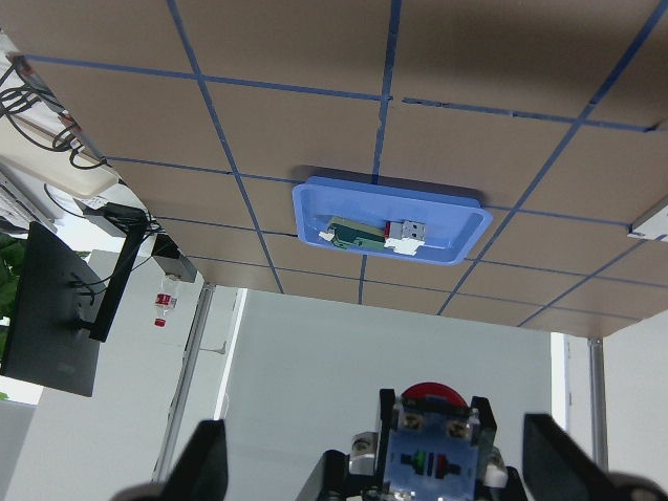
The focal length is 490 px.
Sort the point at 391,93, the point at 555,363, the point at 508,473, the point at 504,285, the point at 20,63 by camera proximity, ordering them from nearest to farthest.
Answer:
the point at 508,473
the point at 391,93
the point at 20,63
the point at 504,285
the point at 555,363

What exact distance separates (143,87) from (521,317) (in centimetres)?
112.1

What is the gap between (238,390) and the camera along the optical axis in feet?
8.110

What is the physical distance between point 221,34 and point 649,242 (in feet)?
2.550

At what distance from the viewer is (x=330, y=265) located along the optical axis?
47.23 inches

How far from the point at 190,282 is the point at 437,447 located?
1.481 metres

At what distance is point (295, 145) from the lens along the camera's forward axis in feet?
2.404

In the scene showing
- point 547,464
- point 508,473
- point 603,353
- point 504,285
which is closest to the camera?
point 547,464

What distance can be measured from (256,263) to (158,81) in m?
0.677

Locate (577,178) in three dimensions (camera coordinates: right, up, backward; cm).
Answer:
(35.2, 10.4, -70.4)

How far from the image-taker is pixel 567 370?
232.2cm

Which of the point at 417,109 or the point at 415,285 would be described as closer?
the point at 417,109

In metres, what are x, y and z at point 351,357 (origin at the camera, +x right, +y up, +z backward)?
(0.090, -0.545, -2.469)

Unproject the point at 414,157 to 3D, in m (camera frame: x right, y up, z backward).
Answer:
(0.119, 0.137, -0.717)

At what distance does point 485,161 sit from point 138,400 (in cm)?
223.2

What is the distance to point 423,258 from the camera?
1.004 m

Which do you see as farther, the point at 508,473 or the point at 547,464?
the point at 508,473

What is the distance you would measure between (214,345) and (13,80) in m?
1.940

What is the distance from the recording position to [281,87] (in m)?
0.618

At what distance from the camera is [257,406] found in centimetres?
244.0

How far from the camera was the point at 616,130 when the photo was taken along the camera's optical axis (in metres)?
0.598

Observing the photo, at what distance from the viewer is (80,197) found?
1140 mm

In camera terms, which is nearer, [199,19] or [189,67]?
[199,19]
